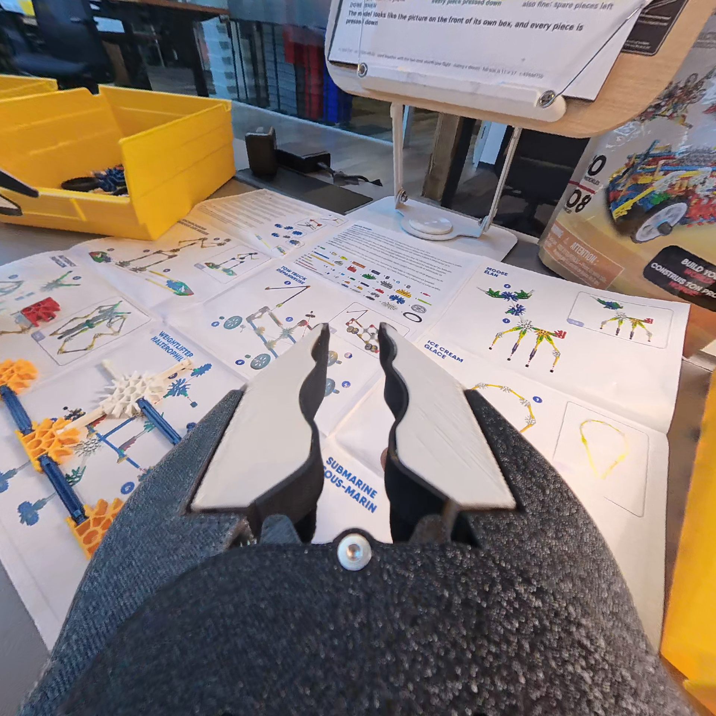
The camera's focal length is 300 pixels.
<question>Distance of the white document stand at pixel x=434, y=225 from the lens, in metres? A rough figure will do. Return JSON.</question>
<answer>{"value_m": 0.43}</answer>
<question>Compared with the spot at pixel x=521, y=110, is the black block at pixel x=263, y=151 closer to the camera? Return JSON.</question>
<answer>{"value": false}</answer>
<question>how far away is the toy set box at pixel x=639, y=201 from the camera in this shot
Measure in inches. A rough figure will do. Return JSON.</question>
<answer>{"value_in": 11}</answer>
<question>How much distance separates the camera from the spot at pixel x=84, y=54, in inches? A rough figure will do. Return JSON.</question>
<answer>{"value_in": 95}</answer>
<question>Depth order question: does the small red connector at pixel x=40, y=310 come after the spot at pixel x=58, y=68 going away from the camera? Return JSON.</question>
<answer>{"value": false}</answer>
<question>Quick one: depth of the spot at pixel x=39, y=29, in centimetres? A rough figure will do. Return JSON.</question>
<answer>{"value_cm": 238}</answer>
